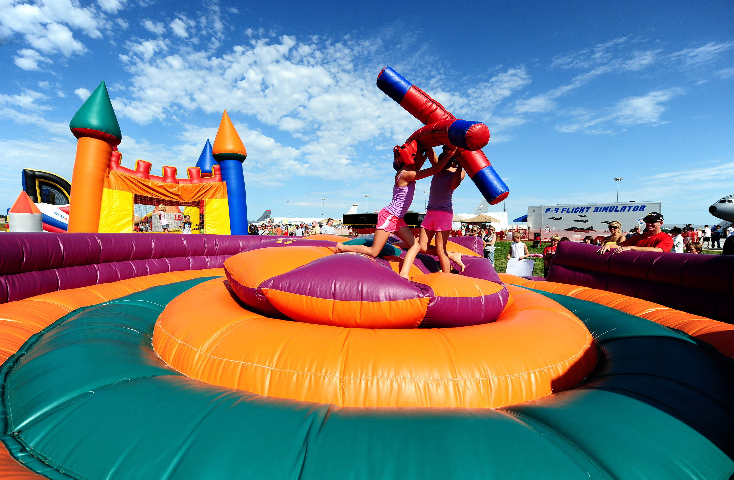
**Question:** What does the red and blue joust pole near column 439, row 114 measure across?
**Answer:** 1.0ft

**Question:** How long would the red and blue joust pole near column 439, row 114 be if I held it up to a ruler?
**Answer:** 5.7ft

